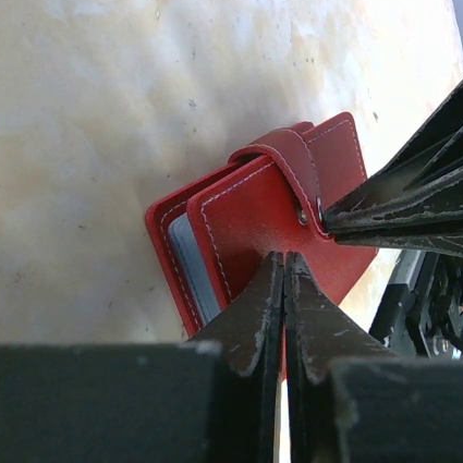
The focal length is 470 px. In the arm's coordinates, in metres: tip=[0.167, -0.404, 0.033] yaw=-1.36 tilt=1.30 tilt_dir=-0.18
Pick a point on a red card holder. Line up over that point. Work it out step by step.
Red card holder: pixel (251, 206)
Spot straight below the gripper: (283, 262)
Gap right in the picture ~ -0.013 m
Gap up in the picture ~ 0.016 m
Picture right, in the arm's axes = (cos(yaw), sin(yaw)) = (cos(-1.36), sin(-1.36)) = (0.209, -0.978)
Picture up, in the arm's axes = (-sin(yaw), cos(yaw)) = (0.978, 0.209)
Move = gap right * picture right + gap up * picture up = -0.013 * (0.209, -0.978) + 0.016 * (0.978, 0.209) = (0.013, 0.016) m
New position = tip + move = (0.167, -0.404) + (0.013, 0.016) = (0.180, -0.388) m
Length of the move = sqrt(0.013**2 + 0.016**2) = 0.021 m
Lined up already (within 0.02 m)? 0.021 >= 0.02, so no
